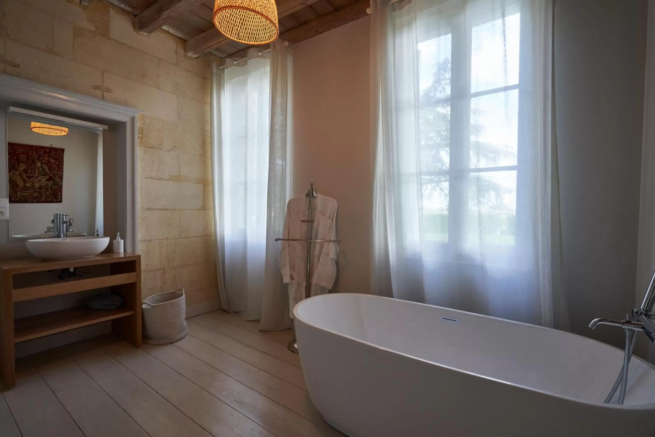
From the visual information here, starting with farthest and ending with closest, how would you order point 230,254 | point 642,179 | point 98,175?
point 230,254 → point 98,175 → point 642,179

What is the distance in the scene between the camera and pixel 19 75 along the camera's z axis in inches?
84.2

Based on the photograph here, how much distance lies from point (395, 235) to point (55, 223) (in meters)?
2.55

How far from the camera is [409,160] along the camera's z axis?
6.99 feet

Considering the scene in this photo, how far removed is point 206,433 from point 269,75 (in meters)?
2.66

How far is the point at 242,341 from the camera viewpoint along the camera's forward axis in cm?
258

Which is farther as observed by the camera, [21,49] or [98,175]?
[98,175]

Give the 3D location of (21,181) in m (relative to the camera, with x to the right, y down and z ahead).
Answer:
(-2.19, -0.26, 2.22)

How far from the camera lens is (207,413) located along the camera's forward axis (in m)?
1.67

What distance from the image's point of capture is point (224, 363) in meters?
2.21

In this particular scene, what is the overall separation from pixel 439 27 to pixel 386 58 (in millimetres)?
371

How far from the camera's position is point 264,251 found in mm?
2969

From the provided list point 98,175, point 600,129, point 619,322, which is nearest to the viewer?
point 619,322

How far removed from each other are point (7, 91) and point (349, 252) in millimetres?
2619

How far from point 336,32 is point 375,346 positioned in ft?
8.21

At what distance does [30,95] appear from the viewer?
2.14 meters

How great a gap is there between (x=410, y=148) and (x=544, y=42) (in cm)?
88

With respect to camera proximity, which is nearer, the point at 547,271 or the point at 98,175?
the point at 547,271

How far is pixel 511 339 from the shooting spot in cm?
161

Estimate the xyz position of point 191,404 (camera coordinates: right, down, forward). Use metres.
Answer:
(-0.76, 1.04, 1.74)

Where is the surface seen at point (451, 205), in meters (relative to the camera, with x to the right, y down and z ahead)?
(0.78, -0.08, 1.96)

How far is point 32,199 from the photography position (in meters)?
2.28

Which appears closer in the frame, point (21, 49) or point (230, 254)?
point (21, 49)
